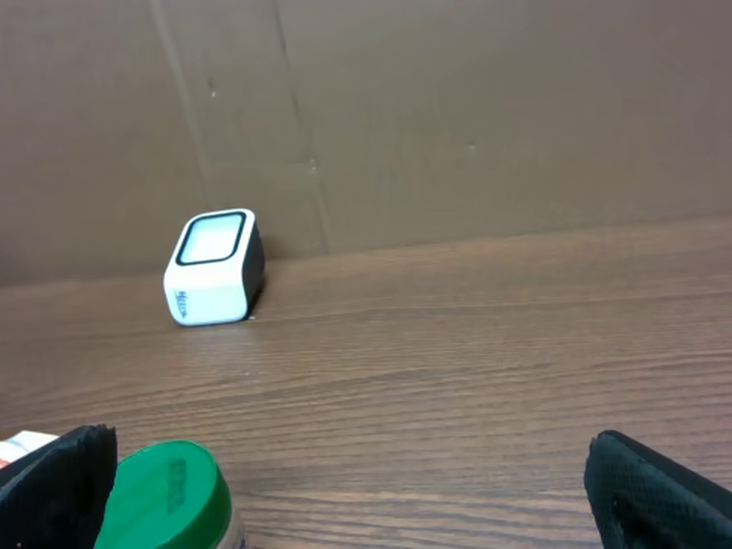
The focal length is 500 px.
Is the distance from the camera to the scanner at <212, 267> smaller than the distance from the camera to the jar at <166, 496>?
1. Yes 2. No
2
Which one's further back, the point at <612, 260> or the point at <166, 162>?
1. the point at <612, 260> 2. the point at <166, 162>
2
